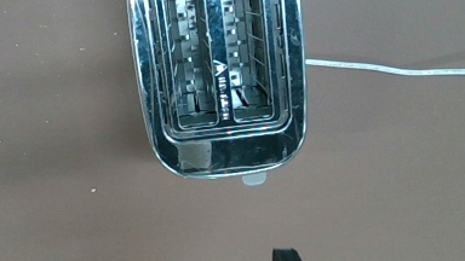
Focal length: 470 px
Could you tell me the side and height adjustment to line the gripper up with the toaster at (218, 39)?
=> 6 cm to the right / 7 cm up
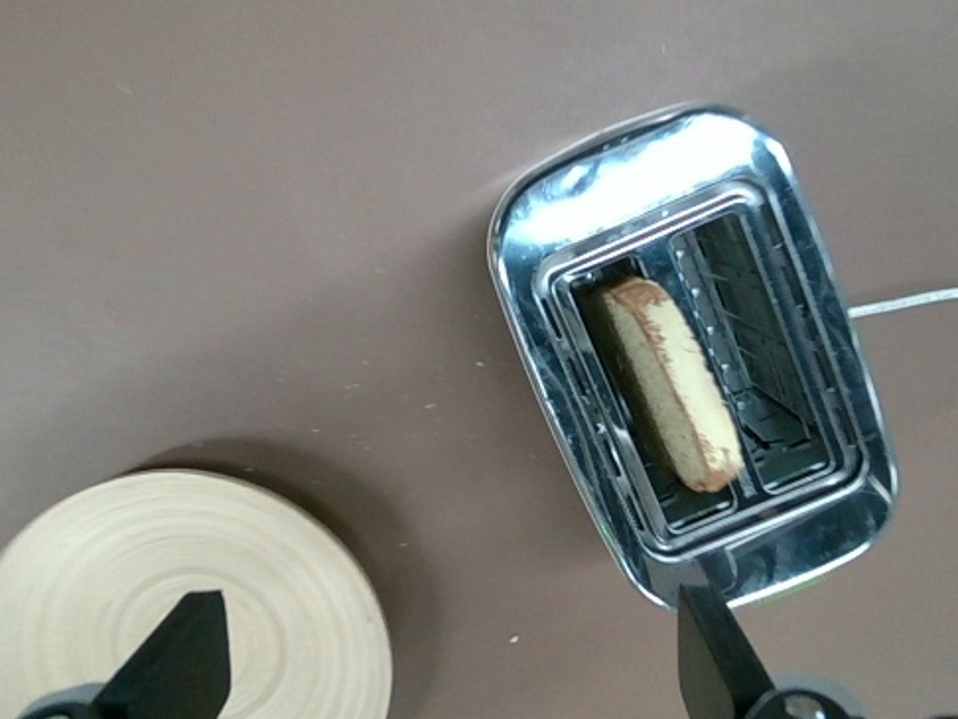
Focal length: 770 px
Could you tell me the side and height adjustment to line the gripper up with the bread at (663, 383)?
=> 9 cm to the right / 1 cm up
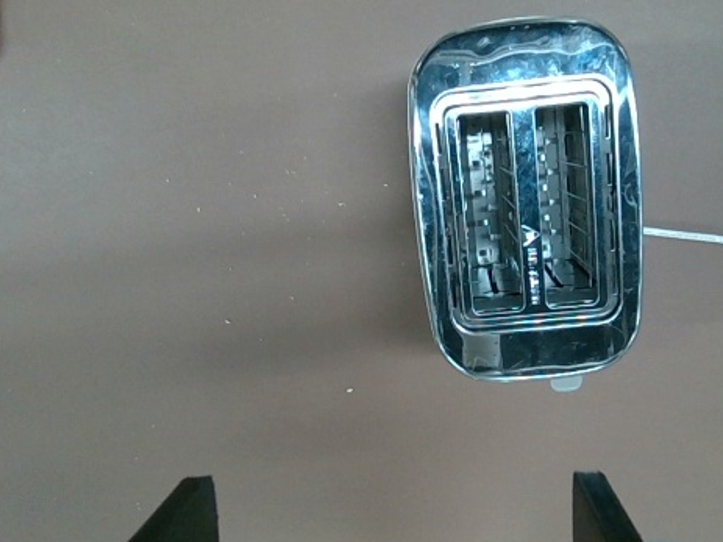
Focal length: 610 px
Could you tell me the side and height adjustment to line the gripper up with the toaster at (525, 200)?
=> 7 cm to the right / 7 cm up
